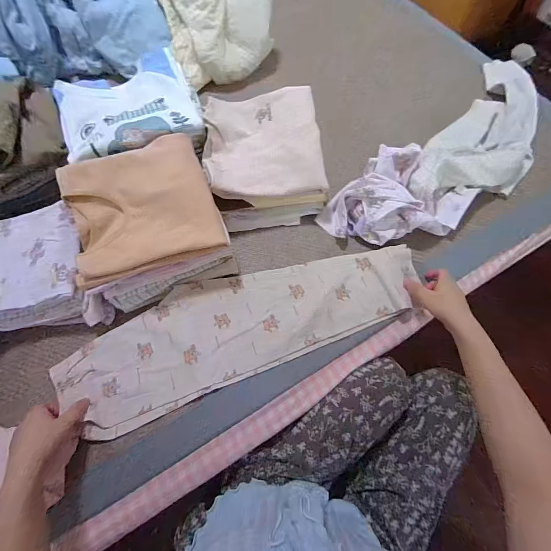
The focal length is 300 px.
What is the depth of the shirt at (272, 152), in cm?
59.2
